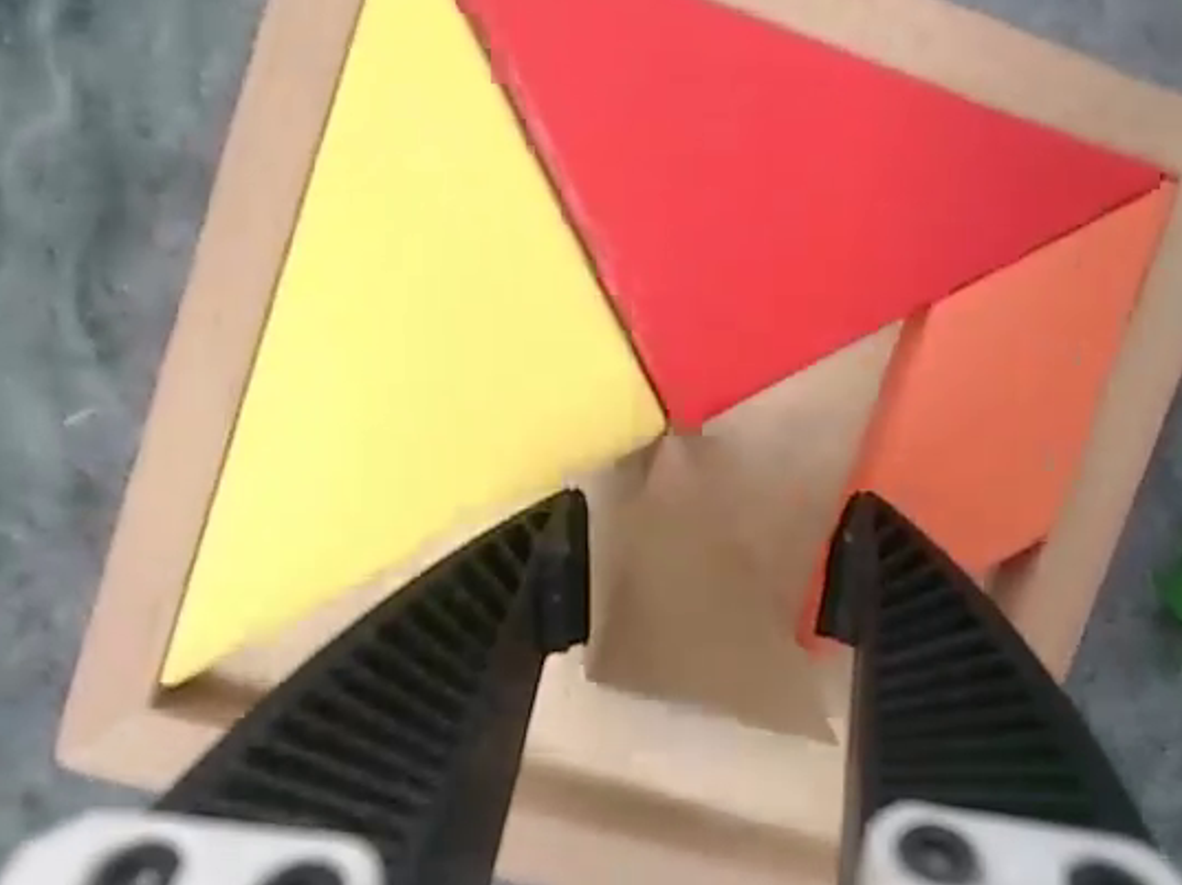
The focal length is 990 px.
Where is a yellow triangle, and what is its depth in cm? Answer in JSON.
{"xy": [414, 300], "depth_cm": 12.3}
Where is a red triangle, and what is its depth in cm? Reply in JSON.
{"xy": [764, 168], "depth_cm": 12.6}
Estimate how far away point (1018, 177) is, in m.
0.129
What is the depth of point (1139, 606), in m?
0.144
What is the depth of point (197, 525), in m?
0.124
